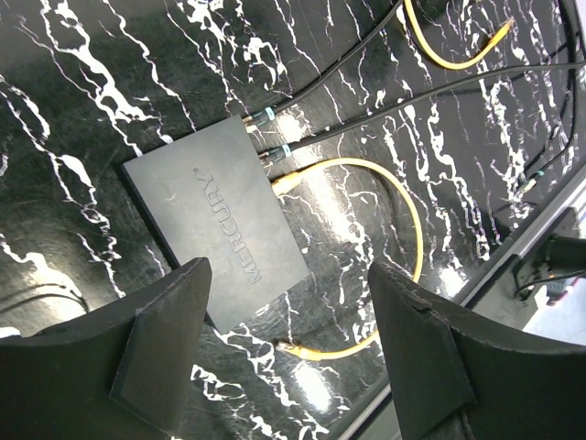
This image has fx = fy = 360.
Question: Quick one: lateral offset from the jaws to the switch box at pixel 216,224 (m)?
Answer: Left: 0.06 m

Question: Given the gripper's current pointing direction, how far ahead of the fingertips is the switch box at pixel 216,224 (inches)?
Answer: 4 in

